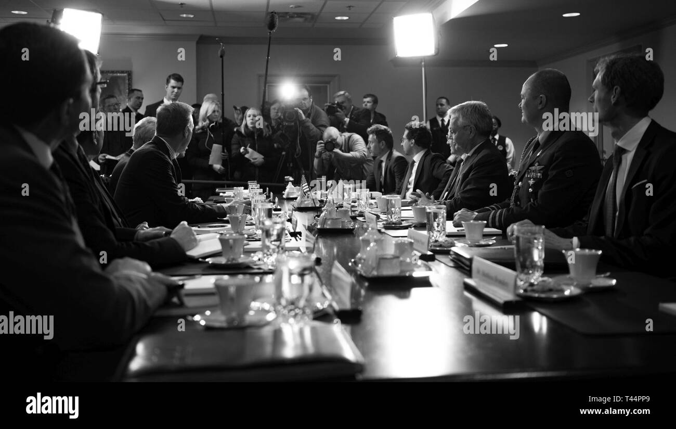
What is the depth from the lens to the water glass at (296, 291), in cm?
111.6
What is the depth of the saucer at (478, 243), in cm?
214.3
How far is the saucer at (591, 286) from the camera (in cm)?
141.4
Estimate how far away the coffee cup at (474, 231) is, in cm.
219.7
